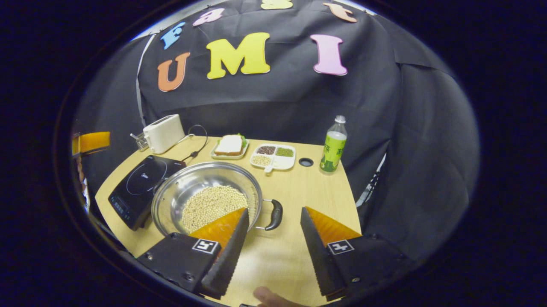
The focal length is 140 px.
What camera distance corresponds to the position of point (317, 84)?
0.555 meters

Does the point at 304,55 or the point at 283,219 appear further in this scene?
the point at 304,55

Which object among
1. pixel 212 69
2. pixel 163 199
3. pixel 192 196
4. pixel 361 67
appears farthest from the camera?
pixel 212 69

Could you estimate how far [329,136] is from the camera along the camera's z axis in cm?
37.1

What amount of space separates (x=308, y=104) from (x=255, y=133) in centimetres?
34.0

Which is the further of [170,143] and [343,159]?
[343,159]

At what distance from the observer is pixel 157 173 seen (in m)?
0.345

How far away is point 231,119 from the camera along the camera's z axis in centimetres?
72.6

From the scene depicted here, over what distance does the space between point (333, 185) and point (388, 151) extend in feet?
1.805

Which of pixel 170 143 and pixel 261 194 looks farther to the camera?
pixel 170 143

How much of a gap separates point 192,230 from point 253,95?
685mm

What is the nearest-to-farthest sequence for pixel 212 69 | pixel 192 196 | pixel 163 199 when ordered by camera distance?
1. pixel 163 199
2. pixel 192 196
3. pixel 212 69

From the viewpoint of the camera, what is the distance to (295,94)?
23.91 inches

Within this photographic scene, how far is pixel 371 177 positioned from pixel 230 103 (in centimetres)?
103.3

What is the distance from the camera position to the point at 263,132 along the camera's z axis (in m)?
0.756

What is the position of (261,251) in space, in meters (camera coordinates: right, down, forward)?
(-0.026, 0.224, 0.220)

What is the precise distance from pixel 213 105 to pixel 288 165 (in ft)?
1.899

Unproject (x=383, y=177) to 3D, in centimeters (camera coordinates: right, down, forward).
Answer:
(66.8, 14.4, 64.4)

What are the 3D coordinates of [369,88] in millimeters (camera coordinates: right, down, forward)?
(481, -391, 487)

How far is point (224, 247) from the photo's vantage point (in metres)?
0.070

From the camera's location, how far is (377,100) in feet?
1.648

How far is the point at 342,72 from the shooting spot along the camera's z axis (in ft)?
1.590

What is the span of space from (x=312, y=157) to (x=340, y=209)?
265 millimetres
